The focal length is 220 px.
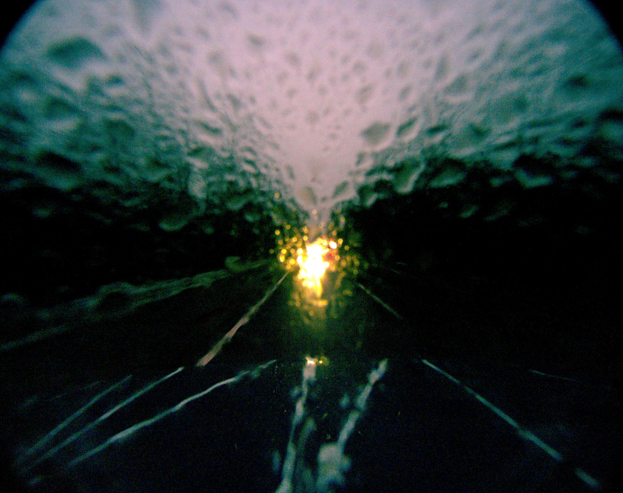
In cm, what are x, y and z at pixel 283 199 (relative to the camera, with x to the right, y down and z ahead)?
(-775, -1291, 5755)

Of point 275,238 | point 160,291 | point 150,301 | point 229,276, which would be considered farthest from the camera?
point 275,238

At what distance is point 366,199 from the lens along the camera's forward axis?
201 ft

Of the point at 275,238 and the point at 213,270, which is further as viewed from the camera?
the point at 275,238

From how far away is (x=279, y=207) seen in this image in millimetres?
56153

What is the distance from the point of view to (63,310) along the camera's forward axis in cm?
688

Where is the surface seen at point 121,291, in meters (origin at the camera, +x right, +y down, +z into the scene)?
(-8.70, 1.92, 9.96)

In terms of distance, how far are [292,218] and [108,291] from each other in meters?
51.5

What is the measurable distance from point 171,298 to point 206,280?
4344mm

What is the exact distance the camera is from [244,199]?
1222 inches

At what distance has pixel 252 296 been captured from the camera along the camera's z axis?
7868 millimetres

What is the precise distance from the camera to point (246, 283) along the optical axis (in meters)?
11.2

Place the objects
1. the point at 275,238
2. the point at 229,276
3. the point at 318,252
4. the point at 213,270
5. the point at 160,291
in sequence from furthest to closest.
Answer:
the point at 275,238, the point at 318,252, the point at 213,270, the point at 229,276, the point at 160,291

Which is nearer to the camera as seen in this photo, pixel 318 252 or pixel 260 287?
pixel 260 287

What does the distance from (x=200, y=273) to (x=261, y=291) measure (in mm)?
9693

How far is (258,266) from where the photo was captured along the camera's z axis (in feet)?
70.1

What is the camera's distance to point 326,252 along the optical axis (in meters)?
53.7

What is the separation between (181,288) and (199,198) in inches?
1060

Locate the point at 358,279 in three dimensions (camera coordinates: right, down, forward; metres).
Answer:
(2.27, 1.52, 10.87)

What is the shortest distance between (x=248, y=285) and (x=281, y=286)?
6.90 ft

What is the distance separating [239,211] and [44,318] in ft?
90.8

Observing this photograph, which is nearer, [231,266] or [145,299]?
[145,299]

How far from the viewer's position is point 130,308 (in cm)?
682
